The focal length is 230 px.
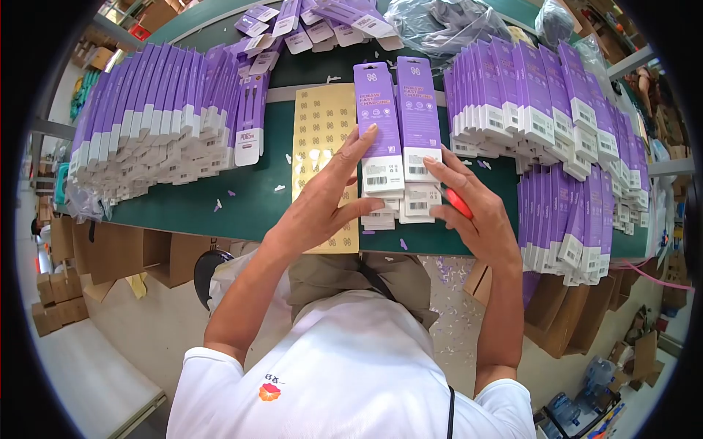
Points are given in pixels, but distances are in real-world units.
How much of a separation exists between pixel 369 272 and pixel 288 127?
1.311 feet

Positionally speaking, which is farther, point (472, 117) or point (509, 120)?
point (472, 117)

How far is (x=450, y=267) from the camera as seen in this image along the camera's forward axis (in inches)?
45.11

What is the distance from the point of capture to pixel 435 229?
41.0cm

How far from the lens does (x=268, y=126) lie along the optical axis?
40.1 centimetres

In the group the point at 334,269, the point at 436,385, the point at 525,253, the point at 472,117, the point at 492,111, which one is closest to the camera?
the point at 436,385

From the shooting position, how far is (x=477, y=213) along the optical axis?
0.25 meters

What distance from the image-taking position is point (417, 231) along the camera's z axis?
403mm

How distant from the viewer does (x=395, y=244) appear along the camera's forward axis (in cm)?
39.8

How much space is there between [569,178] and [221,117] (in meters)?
0.67

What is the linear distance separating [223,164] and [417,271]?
49.8 cm

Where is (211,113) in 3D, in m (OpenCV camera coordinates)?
(-0.266, -0.210, 0.295)

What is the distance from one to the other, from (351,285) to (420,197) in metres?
0.32

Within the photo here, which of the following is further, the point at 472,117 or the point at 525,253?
the point at 525,253

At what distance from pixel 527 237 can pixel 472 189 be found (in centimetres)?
22.5

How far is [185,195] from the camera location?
40.9cm

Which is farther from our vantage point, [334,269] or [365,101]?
[334,269]

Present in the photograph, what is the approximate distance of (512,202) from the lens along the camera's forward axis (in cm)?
38.4

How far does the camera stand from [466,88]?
0.31m

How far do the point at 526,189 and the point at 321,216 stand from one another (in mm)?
391

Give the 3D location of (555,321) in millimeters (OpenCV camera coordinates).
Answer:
(1022, 477, 754)

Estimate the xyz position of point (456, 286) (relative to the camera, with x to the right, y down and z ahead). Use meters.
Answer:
(0.538, 0.315, 1.138)

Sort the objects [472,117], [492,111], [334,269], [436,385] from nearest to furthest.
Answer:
[436,385] → [492,111] → [472,117] → [334,269]
